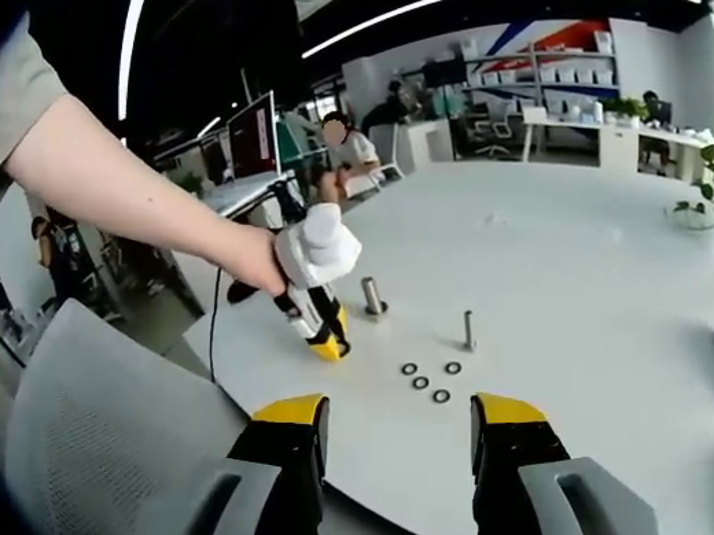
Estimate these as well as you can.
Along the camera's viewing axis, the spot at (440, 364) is 31.8 cm out.
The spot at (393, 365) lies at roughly 33.9 cm from the camera.
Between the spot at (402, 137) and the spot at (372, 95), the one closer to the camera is the spot at (402, 137).
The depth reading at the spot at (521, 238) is 50.2 cm.
